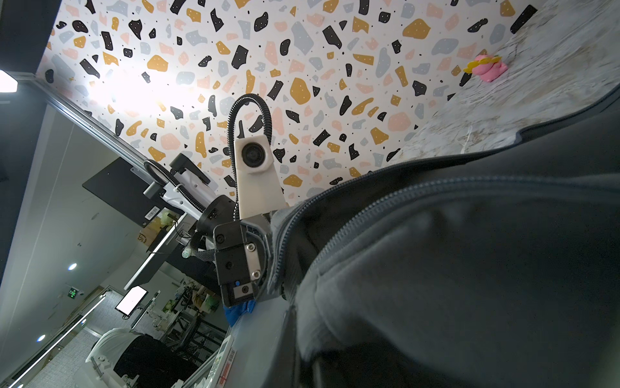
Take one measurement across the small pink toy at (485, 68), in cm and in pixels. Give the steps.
Actual span ≈ 5.6 cm
Opposite edges: (476, 56), (494, 79)
Span in the image = sqrt((494 - 476)^2 + (79 - 56)^2) = 29 px
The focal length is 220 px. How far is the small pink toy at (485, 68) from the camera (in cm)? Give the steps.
Depth = focal length * actual span / span in the image = 220 * 5.6 / 29 = 42.5 cm
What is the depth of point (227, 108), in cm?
65.1
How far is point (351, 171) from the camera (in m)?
0.685
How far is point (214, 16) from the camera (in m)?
0.573
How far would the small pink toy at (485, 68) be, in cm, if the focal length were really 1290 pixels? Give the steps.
Depth = focal length * actual span / span in the image = 1290 * 5.6 / 29 = 249.1 cm
